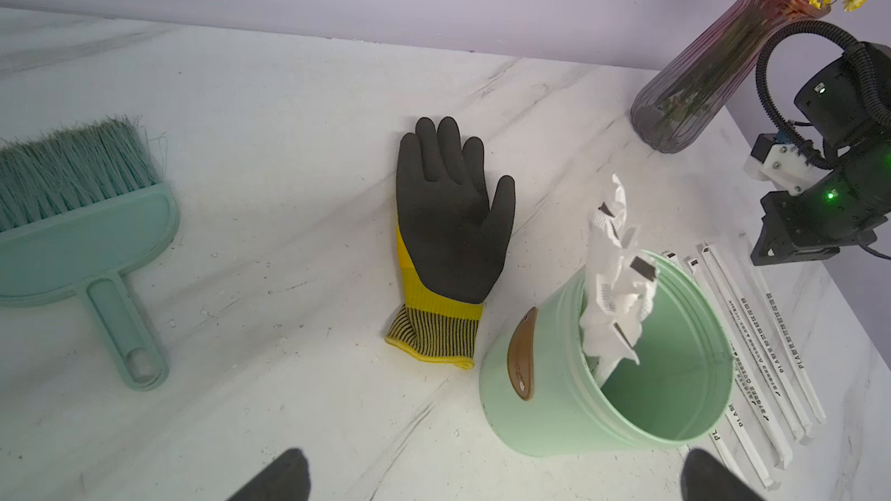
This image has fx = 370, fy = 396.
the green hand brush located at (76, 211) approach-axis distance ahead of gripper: 181 millimetres
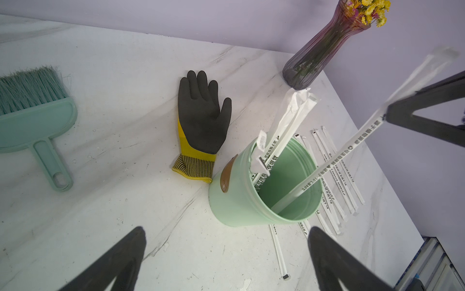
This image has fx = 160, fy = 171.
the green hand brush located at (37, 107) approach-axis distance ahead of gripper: 180 millimetres
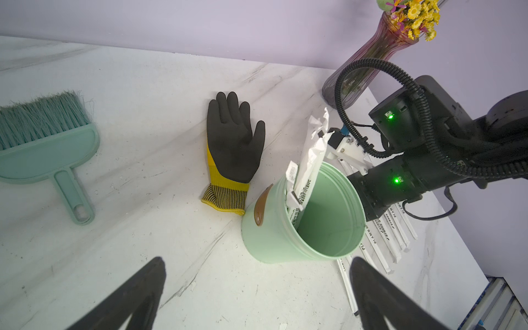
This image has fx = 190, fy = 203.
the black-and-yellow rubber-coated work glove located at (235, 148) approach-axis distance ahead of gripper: 266 millimetres
